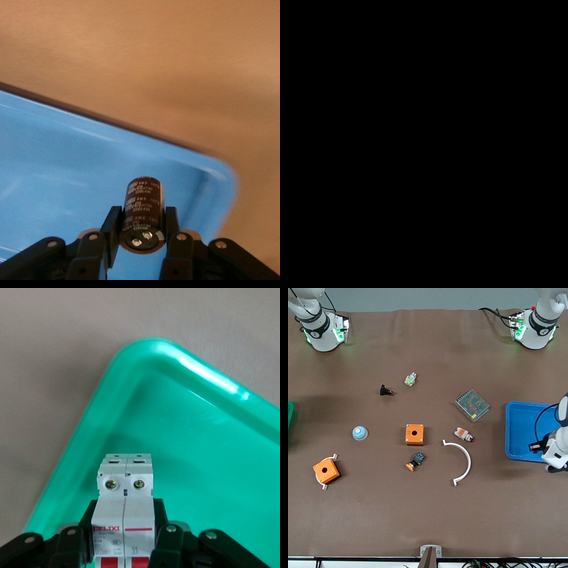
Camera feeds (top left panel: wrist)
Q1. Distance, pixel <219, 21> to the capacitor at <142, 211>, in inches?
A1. About 7.3in apart.

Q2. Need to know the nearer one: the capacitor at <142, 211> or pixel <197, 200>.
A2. That would be the capacitor at <142, 211>.

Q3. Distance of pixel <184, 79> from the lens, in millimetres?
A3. Around 225mm.

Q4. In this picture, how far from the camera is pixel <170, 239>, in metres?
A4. 0.115m or so.

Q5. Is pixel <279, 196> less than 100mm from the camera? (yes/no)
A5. No

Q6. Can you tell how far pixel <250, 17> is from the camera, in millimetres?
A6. Approximately 203mm.

